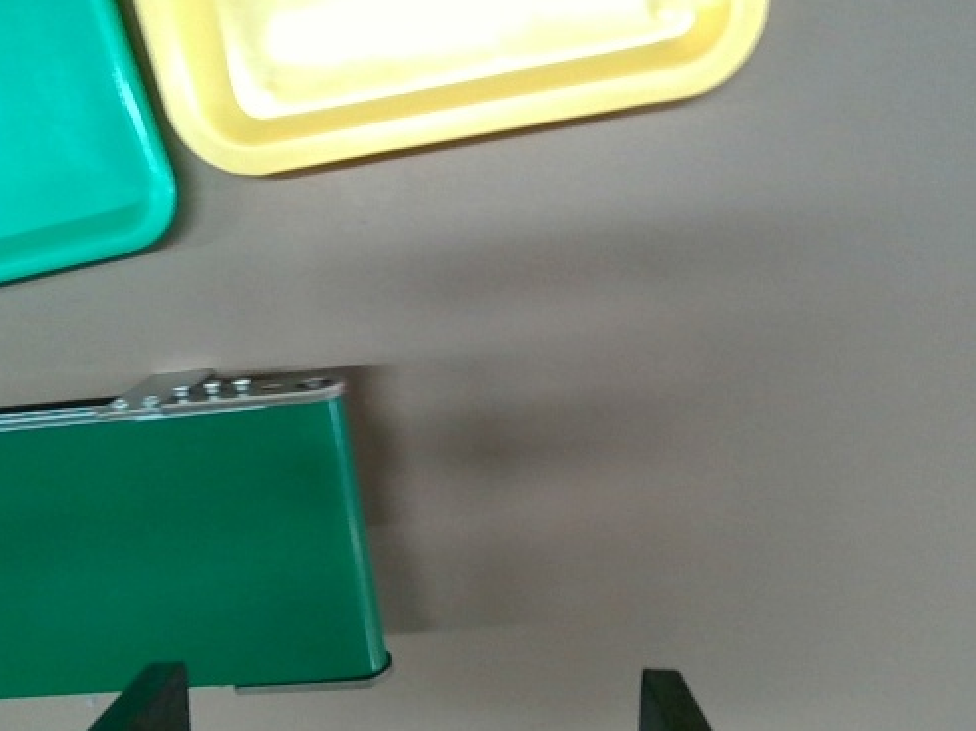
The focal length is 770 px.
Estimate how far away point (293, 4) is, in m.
0.35
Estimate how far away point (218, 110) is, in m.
0.36
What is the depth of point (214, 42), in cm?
35.6
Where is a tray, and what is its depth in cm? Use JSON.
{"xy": [311, 46], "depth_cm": 35.9}
